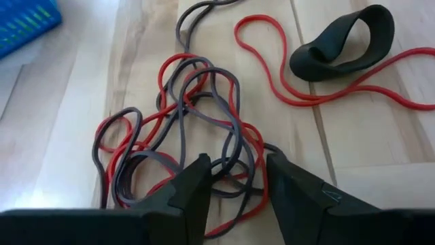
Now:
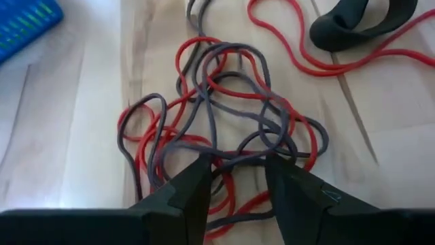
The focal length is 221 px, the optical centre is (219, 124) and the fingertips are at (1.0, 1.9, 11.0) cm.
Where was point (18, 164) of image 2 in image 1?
out of view
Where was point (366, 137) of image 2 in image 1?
[332, 172]
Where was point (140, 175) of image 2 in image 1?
[108, 186]
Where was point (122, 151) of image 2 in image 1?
[94, 161]
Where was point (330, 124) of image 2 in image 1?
[299, 156]
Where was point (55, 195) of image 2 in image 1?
[27, 195]
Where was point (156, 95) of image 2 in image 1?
[134, 109]
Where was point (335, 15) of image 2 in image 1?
[314, 47]
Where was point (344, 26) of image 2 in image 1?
[322, 59]
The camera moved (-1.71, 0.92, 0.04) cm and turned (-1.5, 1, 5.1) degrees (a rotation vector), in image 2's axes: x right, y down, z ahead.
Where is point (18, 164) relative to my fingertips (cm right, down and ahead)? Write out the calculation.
Same point in image 1: out of view, so can't triangulate
Estimated depth ≈ 15.0 cm
Right of the camera ≈ -13.9 cm
Down from the camera ≈ 2.7 cm
From the fingertips = (right, down, depth) − fingertips = (-13.9, 2.7, 15.0) − (1.0, 1.9, 11.0) = (-14.9, 0.8, 4.0) cm
Between the fingers? no
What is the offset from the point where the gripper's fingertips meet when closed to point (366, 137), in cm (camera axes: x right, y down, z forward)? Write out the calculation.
Same point in image 1: (332, 172)
Lens distortion: small
Without the rotation = (332, 172) rotated by (1.5, -1, -5.1) degrees = (330, 156)
Disparity in x = 330 − 366 = -36 px
Pixels from centre = 330 − 219 = 111 px
Depth = (focal length × move right − pixels from centre × move ahead) ÷ disparity = (221 × (-1.71) − 111 × 0.04) ÷ (-36) = (-377.91 − 4.44) ÷ (-36) = -382.35 ÷ (-36) = 10.6 cm
Right of the camera = (x − centre x) × depth ÷ focal length = (366 − 219) × 10.6 ÷ 221 = 7.1 cm
Down from the camera = (y − centre y) × depth ÷ focal length = (137 − 124) × 10.6 ÷ 221 = 0.6 cm
From the fingertips = (right, down, depth) − fingertips = (7.1, 0.6, 10.6) − (1.0, 1.9, 11.0) = (6.1, -1.3, -0.4) cm
Between the fingers? no
